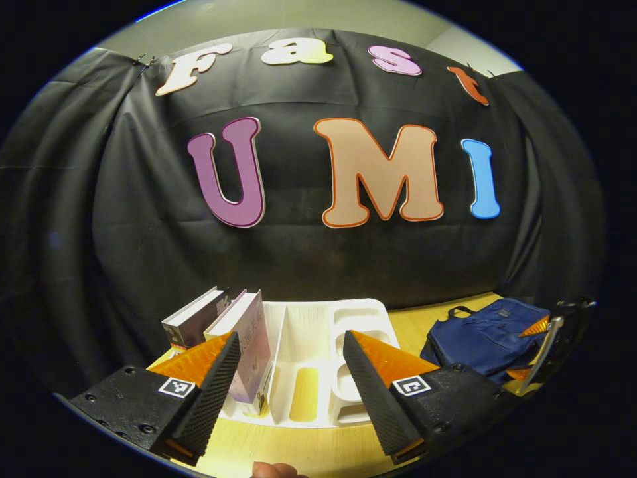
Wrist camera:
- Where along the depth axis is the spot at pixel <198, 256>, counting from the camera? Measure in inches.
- 22.7 in
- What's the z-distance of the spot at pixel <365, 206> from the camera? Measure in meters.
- 0.503 m
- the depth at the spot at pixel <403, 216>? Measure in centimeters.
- 51.0 cm
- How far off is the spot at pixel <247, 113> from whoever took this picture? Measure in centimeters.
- 44.9 cm
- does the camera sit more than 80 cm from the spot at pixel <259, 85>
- no
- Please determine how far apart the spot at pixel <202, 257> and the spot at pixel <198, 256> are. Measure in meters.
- 0.017 m
